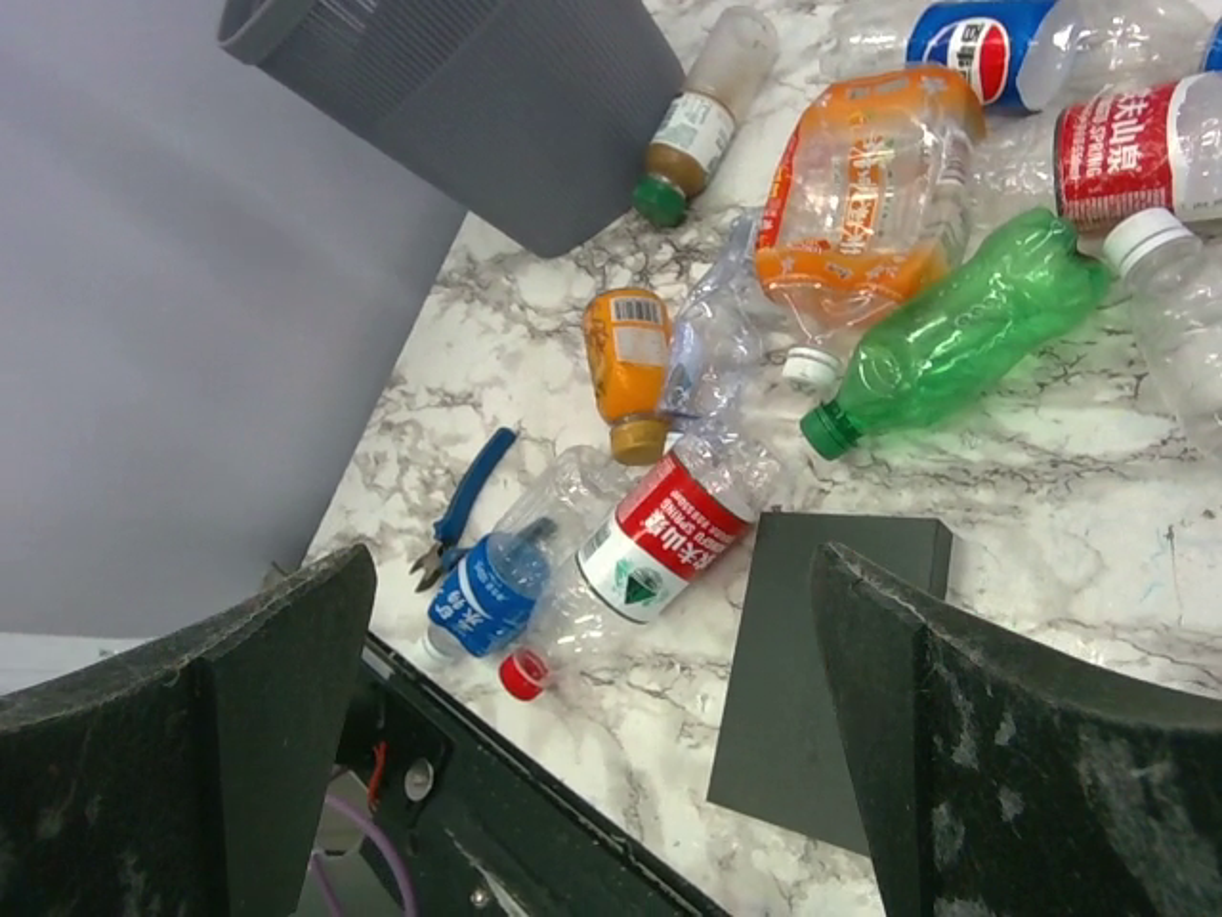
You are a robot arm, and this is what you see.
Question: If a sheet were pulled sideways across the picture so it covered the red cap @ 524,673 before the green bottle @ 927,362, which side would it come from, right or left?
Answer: left

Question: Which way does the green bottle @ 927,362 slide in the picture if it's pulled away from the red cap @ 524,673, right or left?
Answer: right

